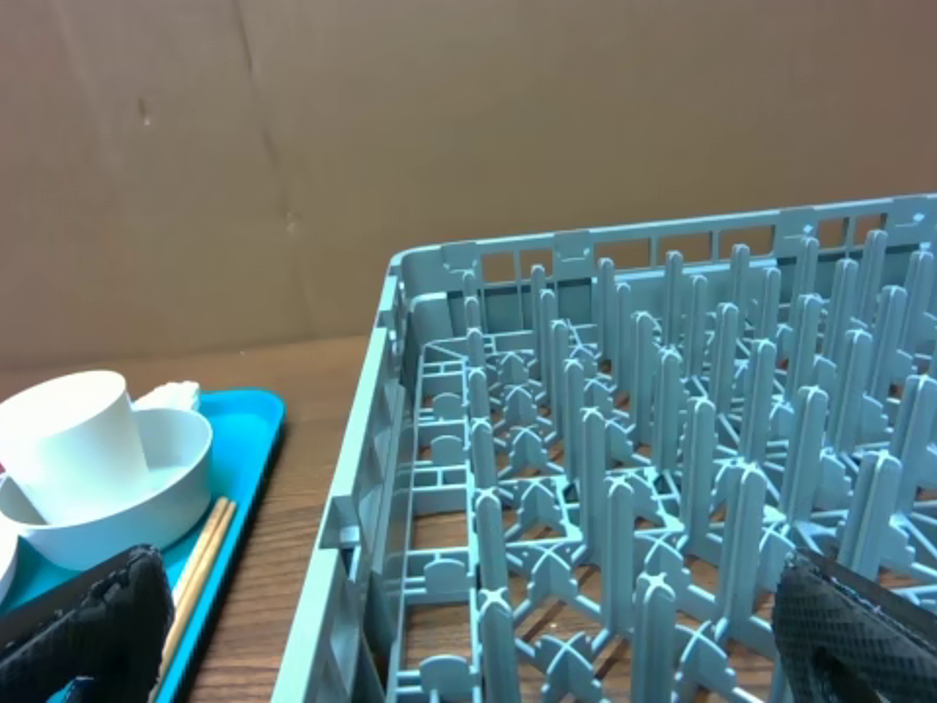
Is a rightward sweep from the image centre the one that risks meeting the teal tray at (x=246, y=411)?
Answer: no
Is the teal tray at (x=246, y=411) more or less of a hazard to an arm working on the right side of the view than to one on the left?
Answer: less
